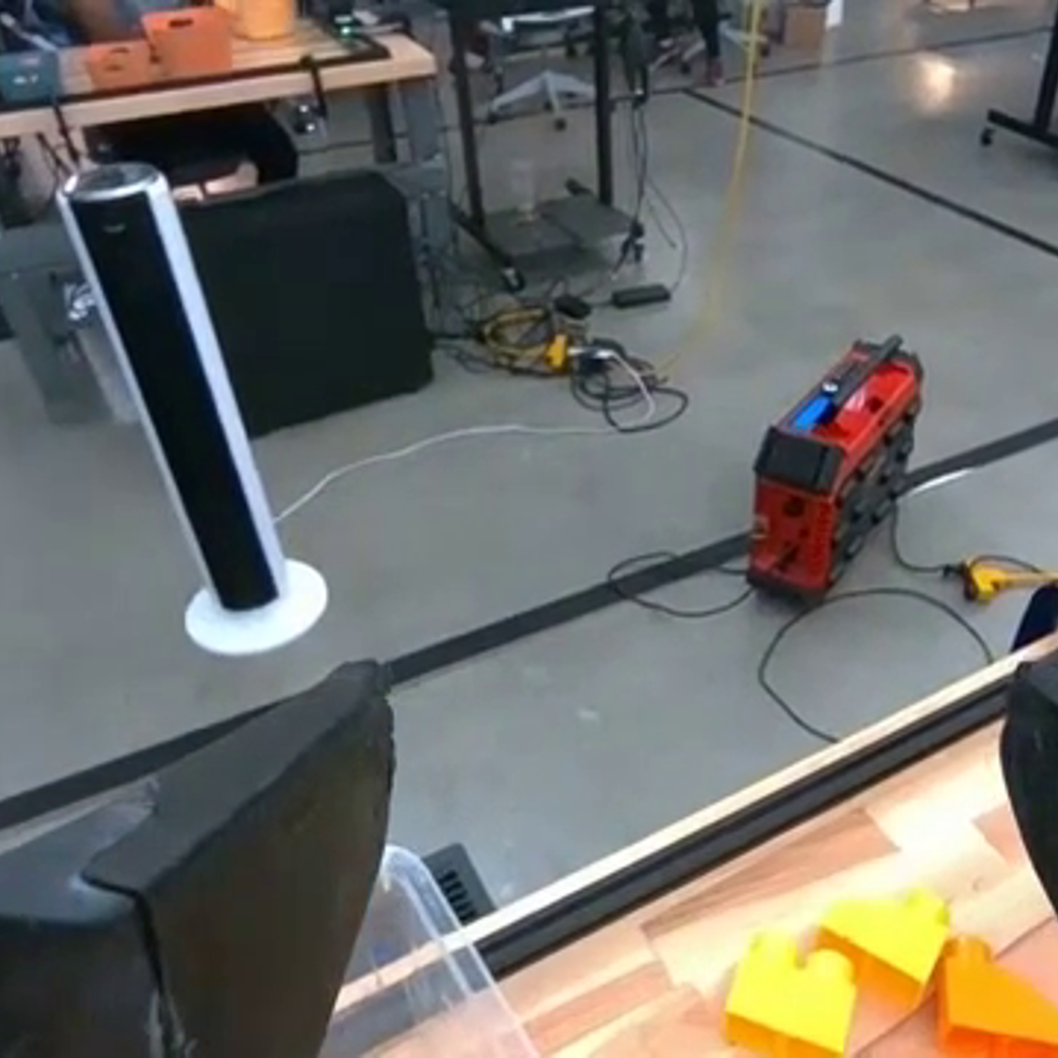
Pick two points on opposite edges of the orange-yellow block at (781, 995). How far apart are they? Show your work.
Physical size ~ 6.5 cm
Edges: (733, 986), (854, 1011)
Size in the image = sqrt((854 - 733)**2 + (1011 - 986)**2) = 124 px
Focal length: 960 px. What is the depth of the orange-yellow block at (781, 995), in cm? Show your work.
Depth = focal length * physical size / size in the image = 960 * 6.5 / 124 = 50.3 cm
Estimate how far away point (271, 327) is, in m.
2.494
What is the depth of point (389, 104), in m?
2.739
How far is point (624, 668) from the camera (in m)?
1.916
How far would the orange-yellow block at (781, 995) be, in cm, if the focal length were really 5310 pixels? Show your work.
Depth = focal length * physical size / size in the image = 5310 * 6.5 / 124 = 278.3 cm
